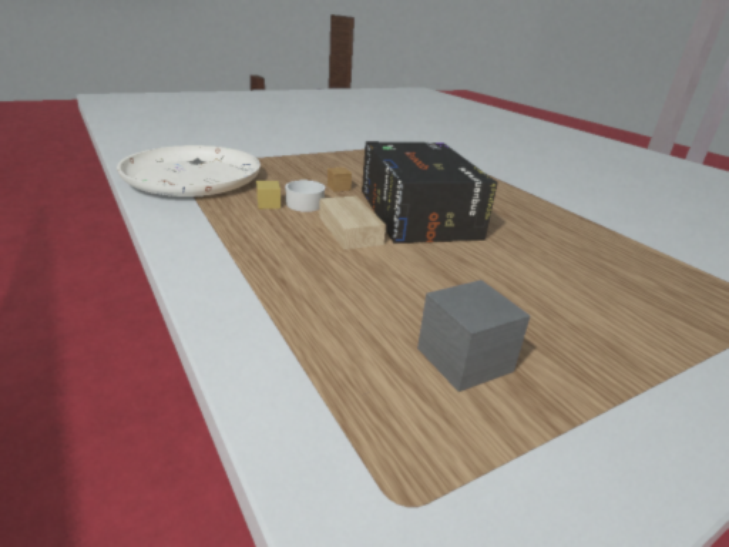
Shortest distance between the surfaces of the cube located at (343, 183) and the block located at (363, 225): 6.3 centimetres
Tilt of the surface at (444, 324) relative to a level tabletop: 90 degrees
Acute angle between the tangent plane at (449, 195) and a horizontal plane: 90 degrees
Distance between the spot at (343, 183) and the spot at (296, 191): 5.7 centimetres
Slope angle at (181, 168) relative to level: 0 degrees
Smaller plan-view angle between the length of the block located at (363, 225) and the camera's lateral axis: 68 degrees
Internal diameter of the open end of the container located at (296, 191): 3.6 centimetres
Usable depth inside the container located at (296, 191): 1.4 centimetres
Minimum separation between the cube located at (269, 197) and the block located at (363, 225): 4.2 centimetres
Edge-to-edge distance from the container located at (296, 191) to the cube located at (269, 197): 0.6 centimetres
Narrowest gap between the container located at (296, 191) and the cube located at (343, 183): 2.9 centimetres
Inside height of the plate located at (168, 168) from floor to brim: 1.4 centimetres
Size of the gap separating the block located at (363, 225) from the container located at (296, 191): 1.6 centimetres
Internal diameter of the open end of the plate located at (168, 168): 13.8 centimetres
